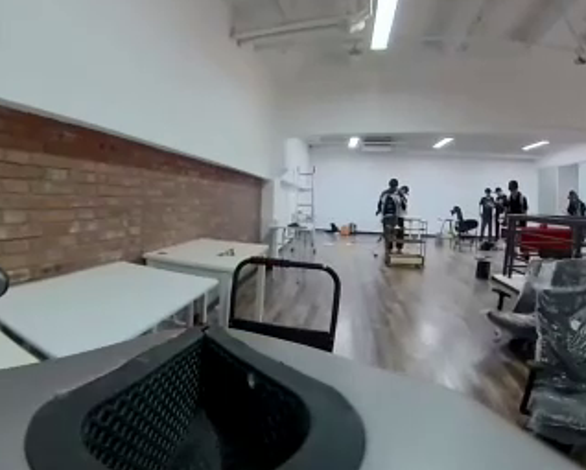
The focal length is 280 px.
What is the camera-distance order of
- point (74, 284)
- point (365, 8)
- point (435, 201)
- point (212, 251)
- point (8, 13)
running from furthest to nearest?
point (435, 201) → point (365, 8) → point (212, 251) → point (74, 284) → point (8, 13)

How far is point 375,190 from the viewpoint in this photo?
641.4 centimetres

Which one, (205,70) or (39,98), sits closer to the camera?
(39,98)

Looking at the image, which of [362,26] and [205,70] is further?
[362,26]

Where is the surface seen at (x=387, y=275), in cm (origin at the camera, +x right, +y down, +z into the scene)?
(149.4, 63.8, 457.7)

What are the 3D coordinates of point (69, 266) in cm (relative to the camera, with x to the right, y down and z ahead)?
(-96.6, 17.4, 97.4)

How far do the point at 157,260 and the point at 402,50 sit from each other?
4367mm

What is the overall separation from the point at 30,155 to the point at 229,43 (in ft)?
7.42

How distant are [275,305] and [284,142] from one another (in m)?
2.48

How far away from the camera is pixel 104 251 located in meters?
1.19

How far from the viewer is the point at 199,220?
2272 millimetres

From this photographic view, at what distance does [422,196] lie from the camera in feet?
20.89

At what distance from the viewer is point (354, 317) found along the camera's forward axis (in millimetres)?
2892

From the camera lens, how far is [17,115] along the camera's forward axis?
627 mm

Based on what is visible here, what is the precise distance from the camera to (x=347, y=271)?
4.71 metres

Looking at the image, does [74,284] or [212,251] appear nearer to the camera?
[74,284]

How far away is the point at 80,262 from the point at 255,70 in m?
3.10

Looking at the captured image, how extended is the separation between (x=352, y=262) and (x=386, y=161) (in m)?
2.50

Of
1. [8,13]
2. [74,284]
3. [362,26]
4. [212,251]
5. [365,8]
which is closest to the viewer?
[8,13]

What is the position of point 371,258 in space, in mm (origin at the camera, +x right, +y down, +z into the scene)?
(1565, 483, 5837)

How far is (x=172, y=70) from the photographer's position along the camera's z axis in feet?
4.66

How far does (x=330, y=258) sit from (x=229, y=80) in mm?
4021

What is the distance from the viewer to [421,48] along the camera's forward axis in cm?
367.1
